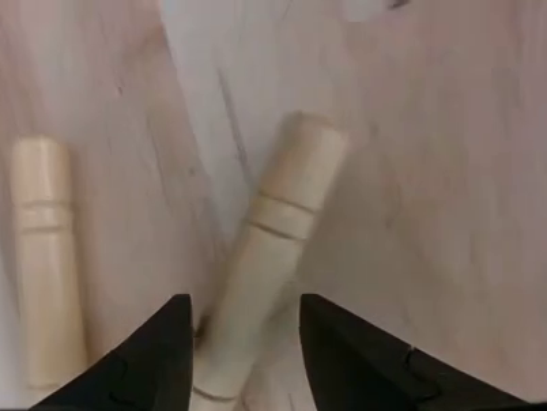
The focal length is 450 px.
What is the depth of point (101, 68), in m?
0.129
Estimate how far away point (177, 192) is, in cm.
12.3
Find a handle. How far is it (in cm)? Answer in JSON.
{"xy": [313, 149], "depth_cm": 11.0}
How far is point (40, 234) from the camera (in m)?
0.130
